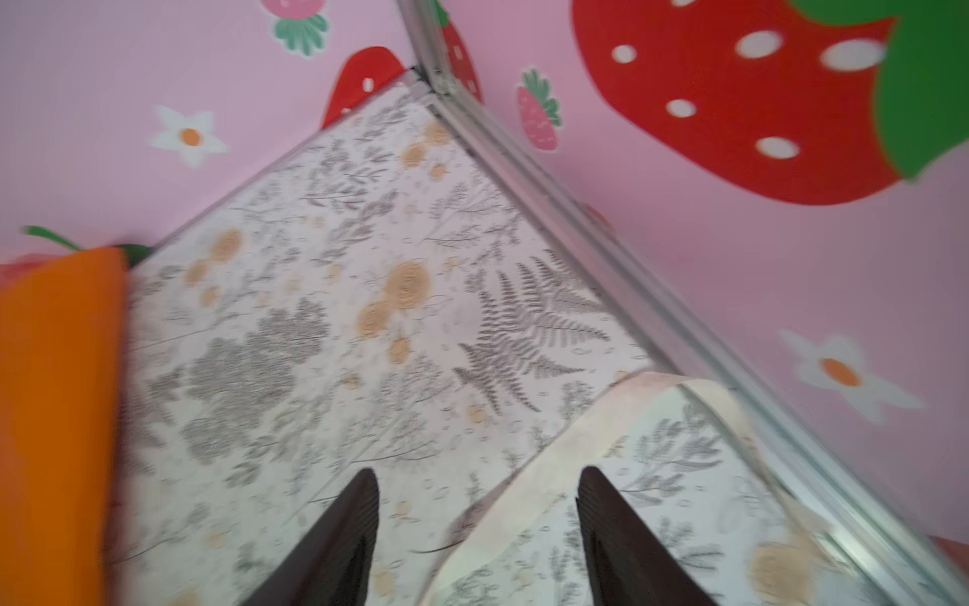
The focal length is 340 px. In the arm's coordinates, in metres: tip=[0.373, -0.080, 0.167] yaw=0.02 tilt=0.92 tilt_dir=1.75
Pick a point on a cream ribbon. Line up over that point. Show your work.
Cream ribbon: pixel (546, 478)
Where the gripper would land: (523, 474)
Offset right in the picture ~ 0.016 m
Offset up in the picture ~ -0.002 m
Picture right, in the arm's axes = (cos(yaw), sin(yaw)) = (cos(0.02), sin(0.02)) = (1.000, 0.020)
Picture up, in the arm's axes = (-sin(yaw), cos(yaw)) = (-0.020, 1.000)
Move = offset right * picture right + offset up * picture up = 0.016 * (1.000, 0.020) + (-0.002) * (-0.020, 1.000) = (0.016, -0.002) m
Target = tip + move = (0.373, -0.080) + (0.016, -0.002) = (0.389, -0.082) m
Distance to move = sqrt(0.016**2 + (-0.002)**2) = 0.016 m
Already lined up (within 0.02 m)? 0.016 < 0.02, so yes
